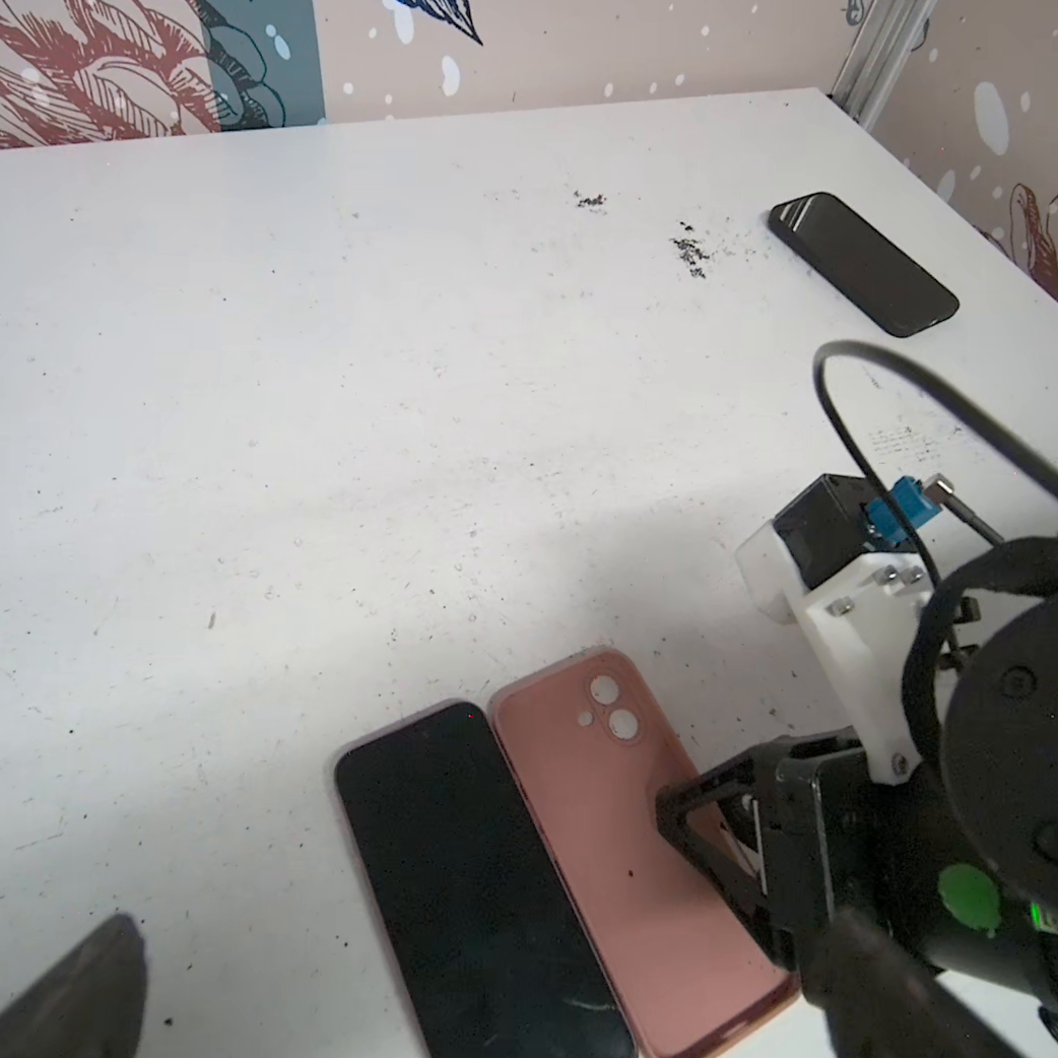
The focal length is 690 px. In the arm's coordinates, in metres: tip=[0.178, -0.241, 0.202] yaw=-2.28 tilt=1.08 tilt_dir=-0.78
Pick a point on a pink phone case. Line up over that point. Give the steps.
Pink phone case: pixel (695, 982)
Where the gripper would land: (405, 1023)
Error right in the picture ~ 0.112 m
Error up in the picture ~ 0.012 m
Picture right, in the arm's axes = (cos(yaw), sin(yaw)) = (cos(-2.28), sin(-2.28)) = (-0.651, -0.759)
Picture up, in the arm's axes = (-sin(yaw), cos(yaw)) = (0.759, -0.651)
Move = error right * picture right + error up * picture up = 0.112 * (-0.651, -0.759) + 0.012 * (0.759, -0.651) = (-0.064, -0.093) m
New position = tip + move = (0.178, -0.241) + (-0.064, -0.093) = (0.114, -0.334) m
Distance to move = sqrt((-0.064)**2 + (-0.093)**2) = 0.113 m
Already lined up (within 0.02 m)? 0.113 >= 0.02, so no
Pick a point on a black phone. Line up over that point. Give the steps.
Black phone: pixel (531, 1045)
Where the gripper would land: (405, 1023)
Error right in the picture ~ 0.046 m
Error up in the picture ~ -0.007 m
Picture right, in the arm's axes = (cos(yaw), sin(yaw)) = (cos(-2.28), sin(-2.28)) = (-0.651, -0.759)
Picture up, in the arm's axes = (-sin(yaw), cos(yaw)) = (0.759, -0.651)
Move = error right * picture right + error up * picture up = 0.046 * (-0.651, -0.759) + (-0.007) * (0.759, -0.651) = (-0.035, -0.030) m
New position = tip + move = (0.178, -0.241) + (-0.035, -0.030) = (0.143, -0.271) m
Distance to move = sqrt((-0.035)**2 + (-0.030)**2) = 0.046 m
Already lined up (within 0.02 m)? 0.046 >= 0.02, so no
